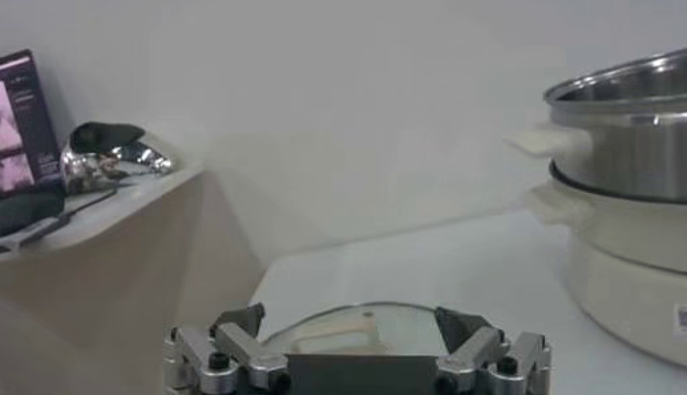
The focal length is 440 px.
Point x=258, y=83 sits 76.0 cm from the camera.
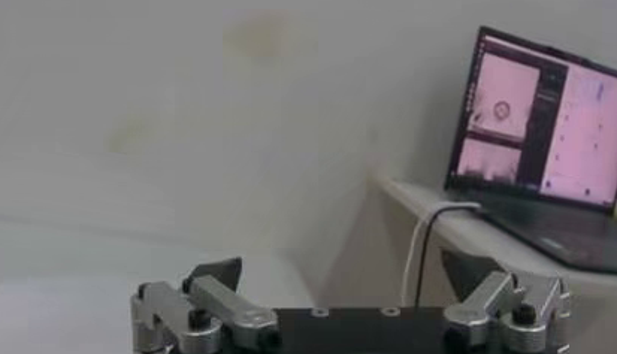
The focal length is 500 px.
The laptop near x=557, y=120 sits 78.9 cm from the camera.
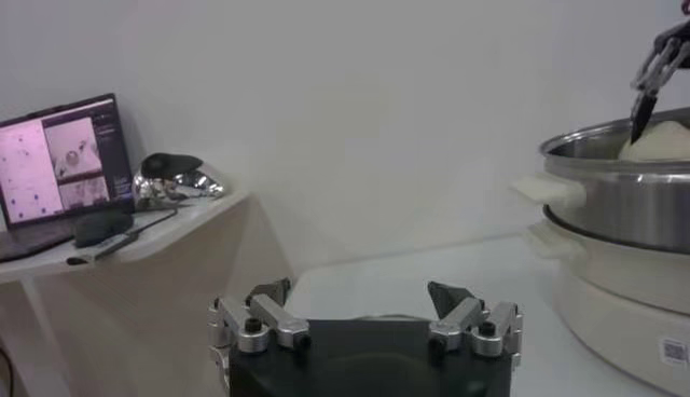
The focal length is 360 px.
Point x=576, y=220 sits 34.6 cm from the camera.
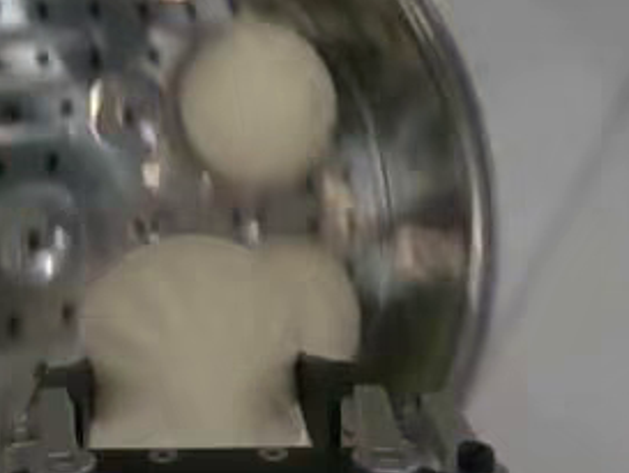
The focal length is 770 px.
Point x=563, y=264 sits 68.1 cm from the camera.
